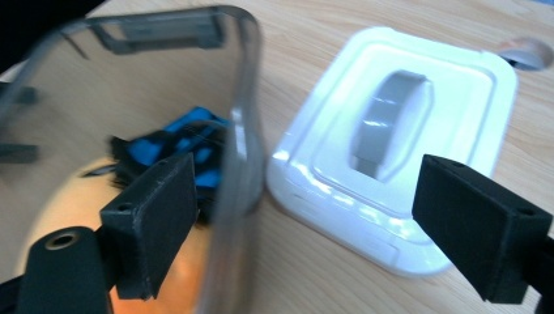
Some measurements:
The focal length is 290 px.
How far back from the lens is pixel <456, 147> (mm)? 254
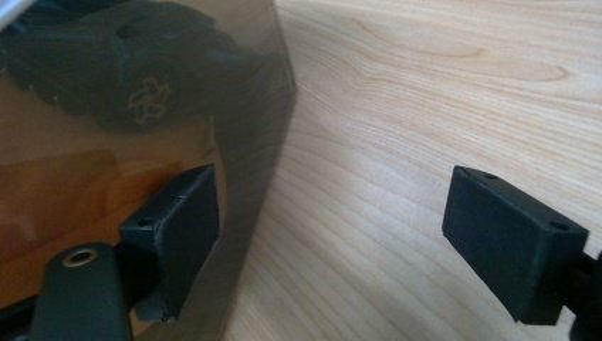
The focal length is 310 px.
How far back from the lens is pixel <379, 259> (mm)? 130
